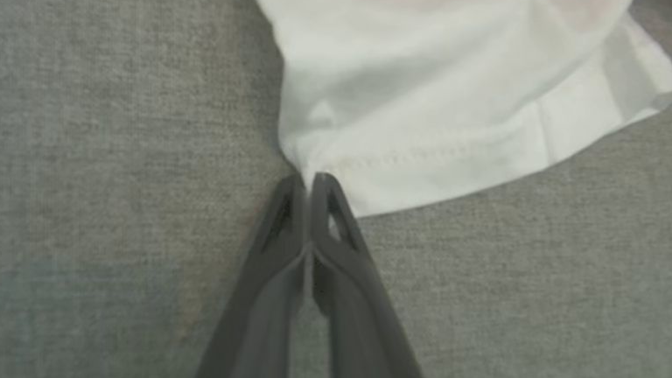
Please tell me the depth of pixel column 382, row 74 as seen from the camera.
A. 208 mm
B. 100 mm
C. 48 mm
B. 100 mm
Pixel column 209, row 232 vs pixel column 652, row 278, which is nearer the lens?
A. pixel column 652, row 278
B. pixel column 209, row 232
B. pixel column 209, row 232
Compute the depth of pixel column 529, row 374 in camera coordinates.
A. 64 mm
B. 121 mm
B. 121 mm
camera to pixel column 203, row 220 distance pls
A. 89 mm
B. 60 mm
A. 89 mm
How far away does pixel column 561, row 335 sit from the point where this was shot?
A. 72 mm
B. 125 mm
B. 125 mm
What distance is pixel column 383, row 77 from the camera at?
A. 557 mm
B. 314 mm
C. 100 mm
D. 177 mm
C. 100 mm
